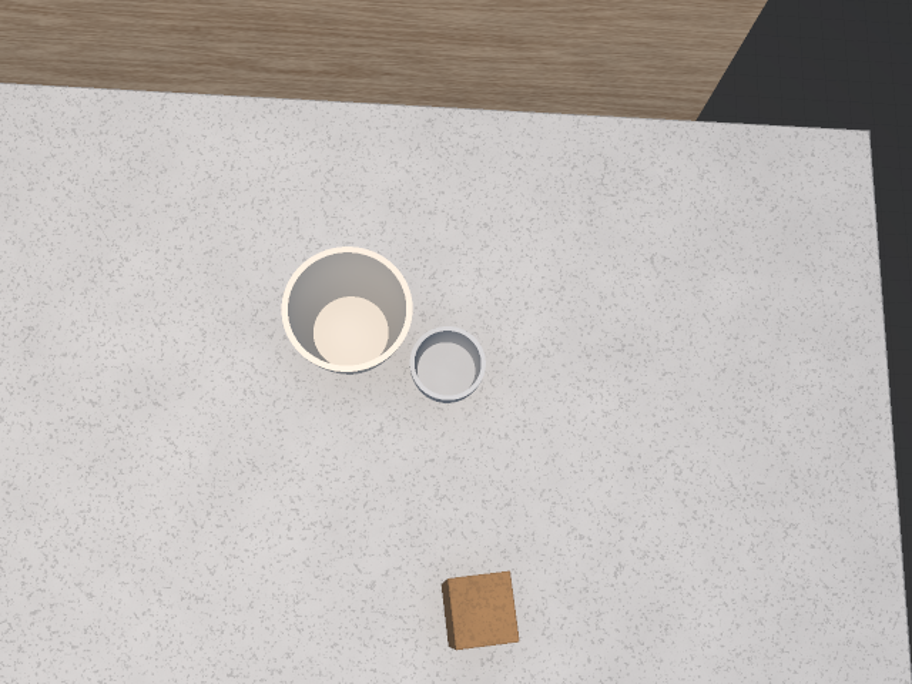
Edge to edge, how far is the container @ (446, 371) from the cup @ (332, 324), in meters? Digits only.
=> 0.01
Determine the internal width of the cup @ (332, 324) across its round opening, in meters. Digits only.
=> 0.08
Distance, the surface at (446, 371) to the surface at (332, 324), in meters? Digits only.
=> 0.10
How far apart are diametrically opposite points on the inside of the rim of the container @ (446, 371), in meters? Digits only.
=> 0.05
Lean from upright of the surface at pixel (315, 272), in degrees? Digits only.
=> 10
